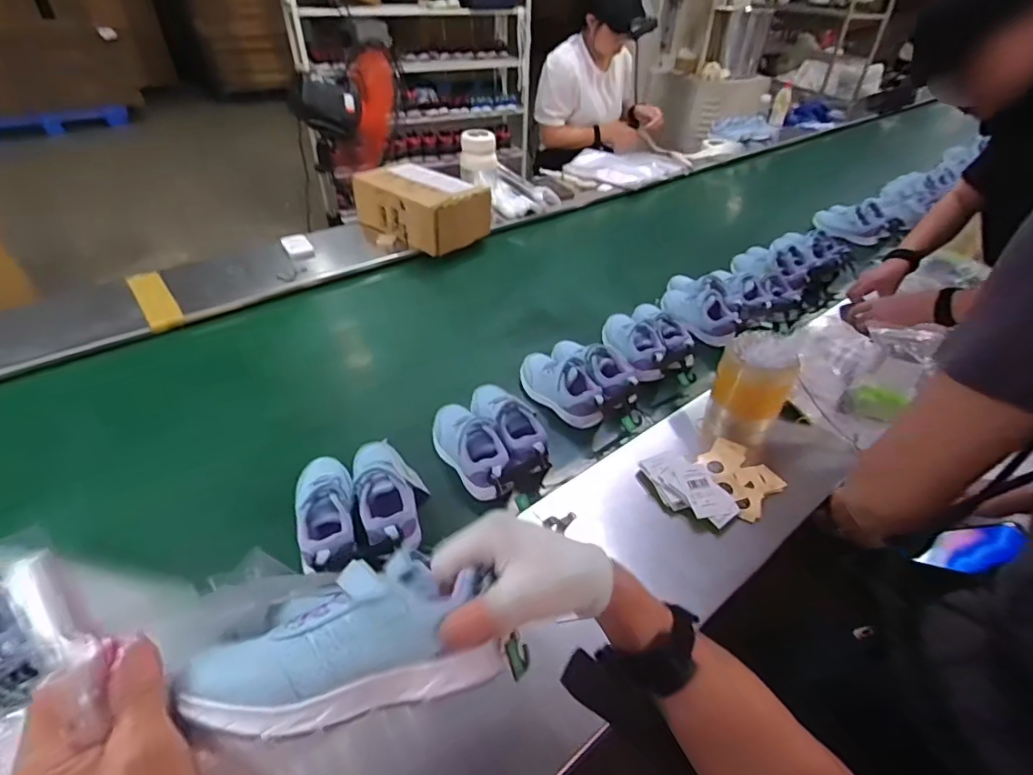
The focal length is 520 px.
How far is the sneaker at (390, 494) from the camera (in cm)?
69.1
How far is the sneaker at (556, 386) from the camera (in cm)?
87.9
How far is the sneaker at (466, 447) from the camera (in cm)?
76.0
